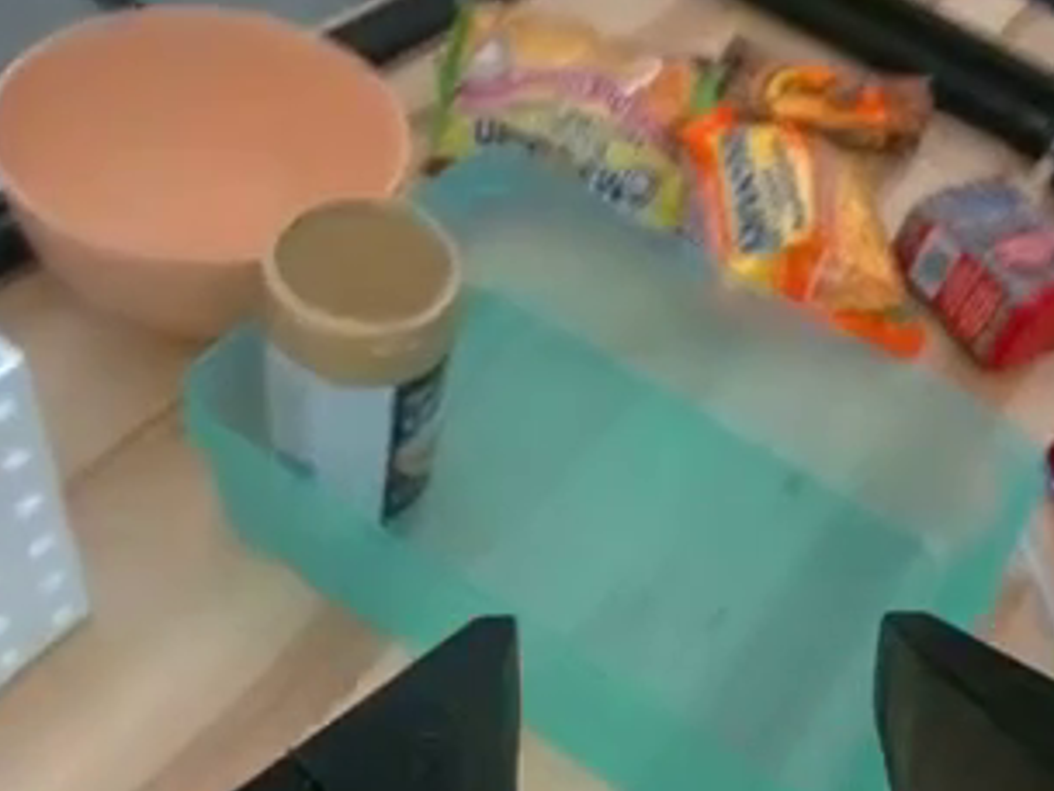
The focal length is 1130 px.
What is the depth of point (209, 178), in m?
0.47
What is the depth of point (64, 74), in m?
0.43
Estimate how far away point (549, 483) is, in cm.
44.2
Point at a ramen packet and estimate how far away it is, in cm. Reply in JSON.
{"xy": [563, 95], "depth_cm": 52.5}
